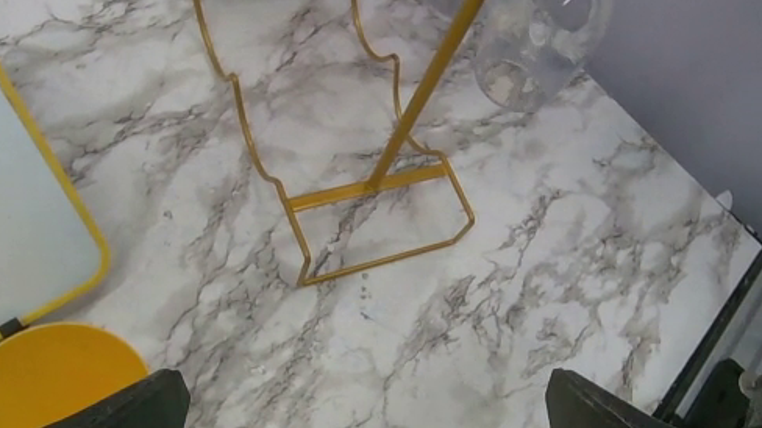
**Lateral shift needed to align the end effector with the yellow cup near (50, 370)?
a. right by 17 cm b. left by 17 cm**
b. left by 17 cm

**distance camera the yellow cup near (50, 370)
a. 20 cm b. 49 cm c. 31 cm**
c. 31 cm

